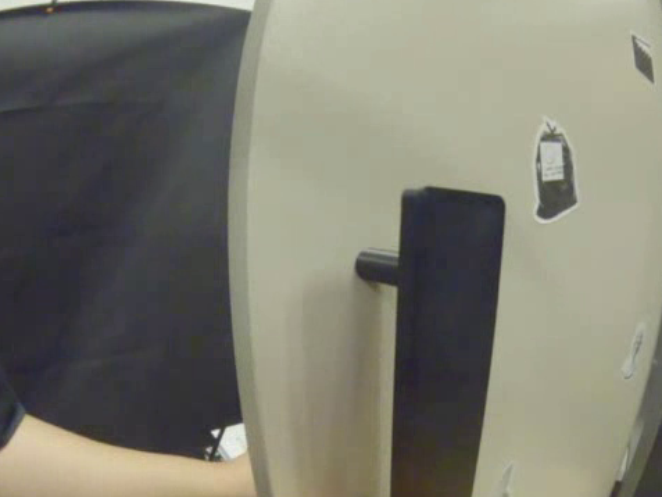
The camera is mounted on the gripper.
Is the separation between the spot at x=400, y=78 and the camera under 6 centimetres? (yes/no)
No.

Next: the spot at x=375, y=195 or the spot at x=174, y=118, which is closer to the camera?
The spot at x=375, y=195.

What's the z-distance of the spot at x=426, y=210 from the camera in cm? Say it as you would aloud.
Nine centimetres.

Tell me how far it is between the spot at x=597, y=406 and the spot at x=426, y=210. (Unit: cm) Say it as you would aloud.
Twenty-three centimetres.

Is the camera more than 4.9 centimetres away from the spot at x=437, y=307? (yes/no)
Yes.

